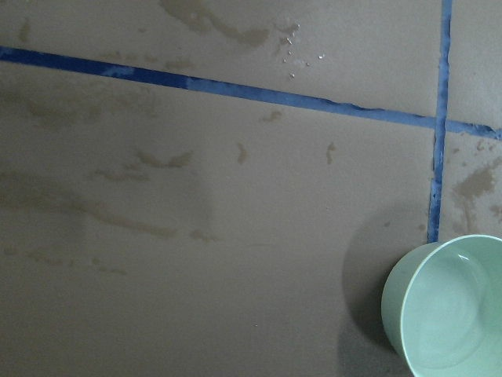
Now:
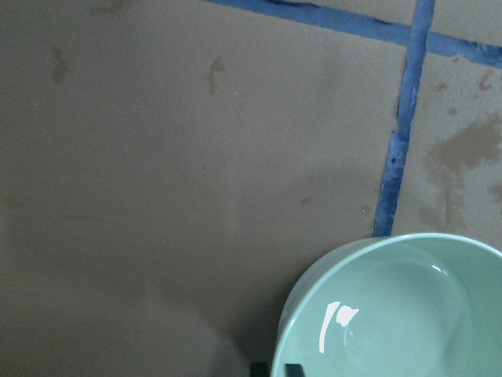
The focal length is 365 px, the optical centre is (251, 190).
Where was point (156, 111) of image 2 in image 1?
[298, 176]
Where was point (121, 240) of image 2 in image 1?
[282, 257]
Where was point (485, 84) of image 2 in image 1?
[480, 147]
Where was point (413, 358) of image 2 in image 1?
[460, 318]
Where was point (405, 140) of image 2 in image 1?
[440, 183]
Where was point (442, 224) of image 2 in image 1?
[466, 232]
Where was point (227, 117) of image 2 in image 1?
[338, 177]
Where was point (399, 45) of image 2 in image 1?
[430, 129]
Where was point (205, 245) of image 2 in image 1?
[331, 256]
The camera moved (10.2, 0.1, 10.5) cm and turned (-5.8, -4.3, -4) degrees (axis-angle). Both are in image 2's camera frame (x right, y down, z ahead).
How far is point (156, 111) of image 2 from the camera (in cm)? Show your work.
In image 1: (298, 176)
Lens distortion: small
With the camera's turn undone = (298, 176) rotated by (5.8, 4.3, 4) degrees = (329, 143)
Shift in x = 329 - 156 = 173 px
Pixels from centre = 329 - 251 = 78 px
Depth = (focal length * move right - pixels from centre * move ahead) / shift = (365 * 10.2 - 78 * 10.5) / 173 = (3723 - 819) / 173 = 2904 / 173 = 16.8 cm
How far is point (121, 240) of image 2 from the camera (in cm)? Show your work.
In image 1: (282, 257)
Lens distortion: small
With the camera's turn undone = (282, 257) rotated by (5.8, 4.3, 4) degrees = (306, 223)
Shift in x = 306 - 121 = 185 px
Pixels from centre = 306 - 251 = 55 px
Depth = (focal length * move right - pixels from centre * move ahead) / shift = (365 * 10.2 - 55 * 10.5) / 185 = (3723 - 577.5) / 185 = 3145.5 / 185 = 17.0 cm
